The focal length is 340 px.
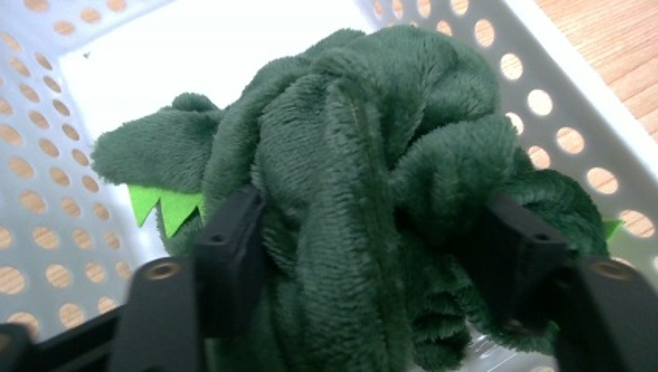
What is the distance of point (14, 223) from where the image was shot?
0.105m

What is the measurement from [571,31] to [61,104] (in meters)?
0.257

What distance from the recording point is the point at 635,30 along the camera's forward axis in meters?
0.173

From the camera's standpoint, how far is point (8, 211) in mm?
105

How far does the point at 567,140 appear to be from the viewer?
0.098 m

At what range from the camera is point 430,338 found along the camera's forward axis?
9.9 centimetres

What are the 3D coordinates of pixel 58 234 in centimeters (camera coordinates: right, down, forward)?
(-9.6, 1.7, 11.8)

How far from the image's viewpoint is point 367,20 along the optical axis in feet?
0.571

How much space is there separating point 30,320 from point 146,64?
131mm

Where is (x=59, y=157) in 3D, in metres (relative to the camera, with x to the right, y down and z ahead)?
(-0.112, -0.012, 0.139)

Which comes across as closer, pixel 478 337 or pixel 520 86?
pixel 520 86

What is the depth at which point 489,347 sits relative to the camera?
13.9cm

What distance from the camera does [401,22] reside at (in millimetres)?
147

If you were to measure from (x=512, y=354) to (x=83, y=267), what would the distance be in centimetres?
17.1

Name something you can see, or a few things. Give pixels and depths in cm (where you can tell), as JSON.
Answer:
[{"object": "basket", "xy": [47, 179], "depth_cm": 12.7}, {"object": "plush toy", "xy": [365, 179]}]

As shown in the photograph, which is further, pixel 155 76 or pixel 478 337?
pixel 155 76

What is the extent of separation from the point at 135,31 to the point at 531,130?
0.195 metres

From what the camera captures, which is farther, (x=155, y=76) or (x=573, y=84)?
(x=155, y=76)
